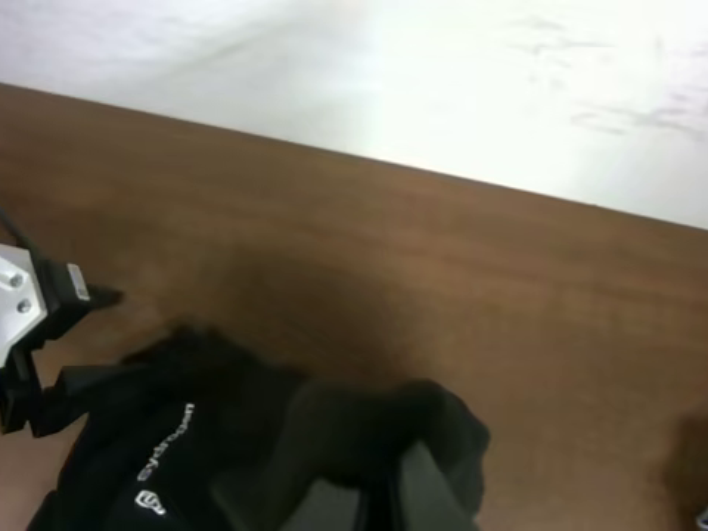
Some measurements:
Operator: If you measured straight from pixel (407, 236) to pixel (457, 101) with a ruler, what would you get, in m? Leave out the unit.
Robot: 0.148
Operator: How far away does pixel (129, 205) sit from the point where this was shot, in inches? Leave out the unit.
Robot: 21.9
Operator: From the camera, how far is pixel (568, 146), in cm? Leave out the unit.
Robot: 46.4
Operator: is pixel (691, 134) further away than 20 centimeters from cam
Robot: yes
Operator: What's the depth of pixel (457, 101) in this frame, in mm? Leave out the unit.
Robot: 455
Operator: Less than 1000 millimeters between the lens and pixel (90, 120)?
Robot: yes
